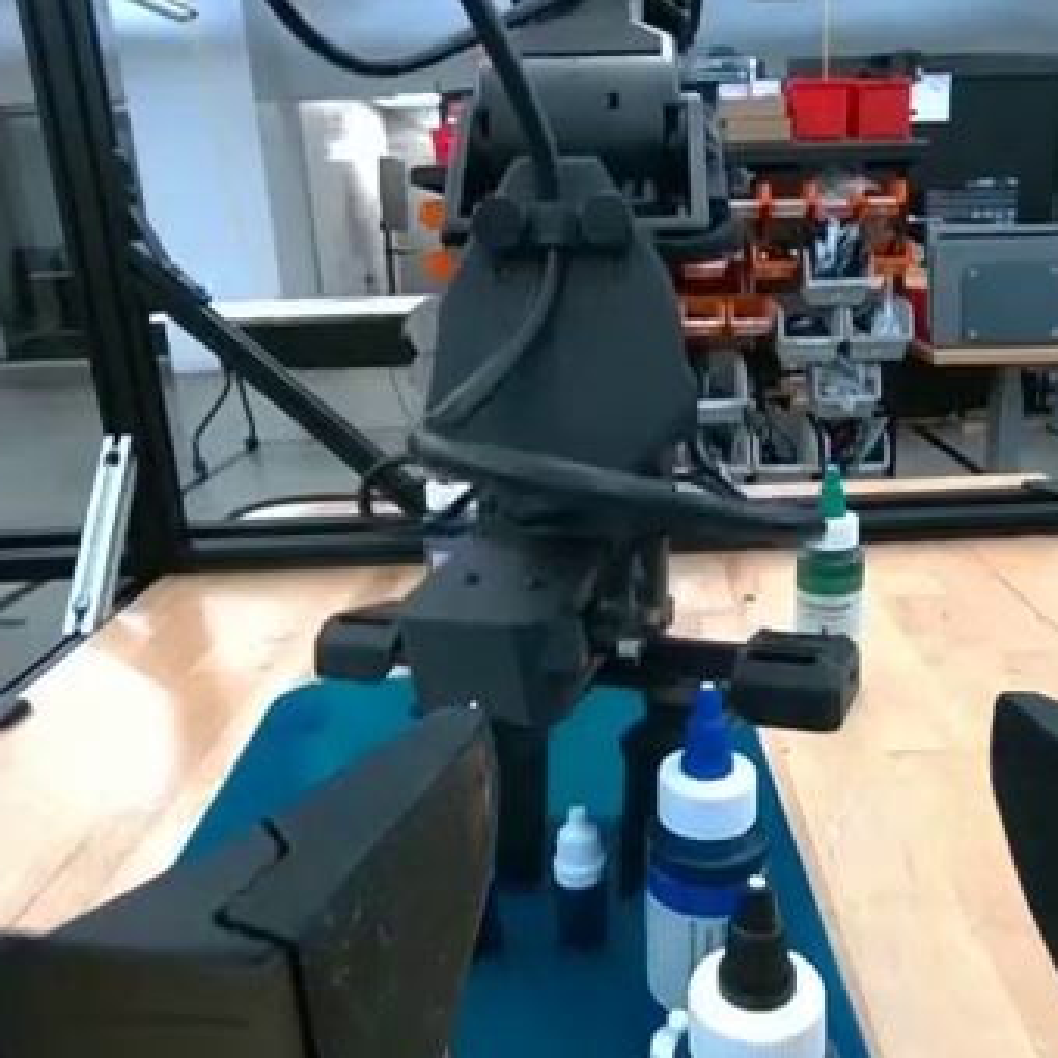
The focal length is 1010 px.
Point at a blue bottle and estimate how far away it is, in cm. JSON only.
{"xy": [704, 838], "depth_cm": 26.9}
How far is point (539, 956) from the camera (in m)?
0.35
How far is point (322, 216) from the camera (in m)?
4.46
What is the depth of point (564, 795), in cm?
43.1
